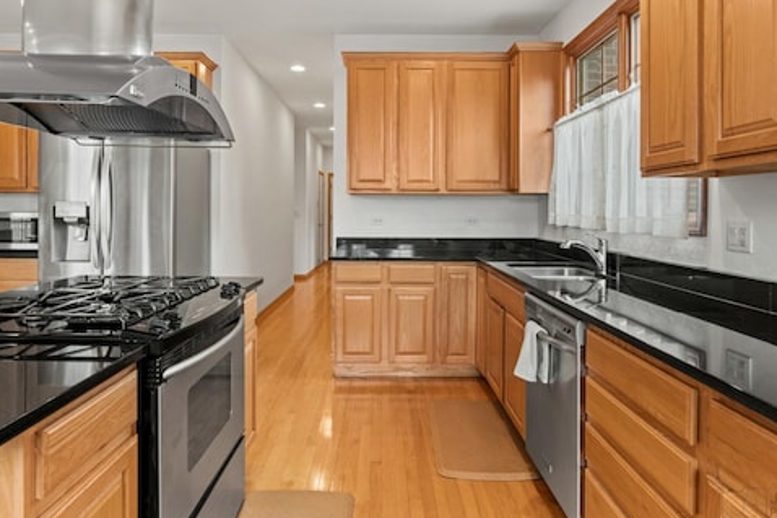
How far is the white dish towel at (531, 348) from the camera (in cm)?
230.3
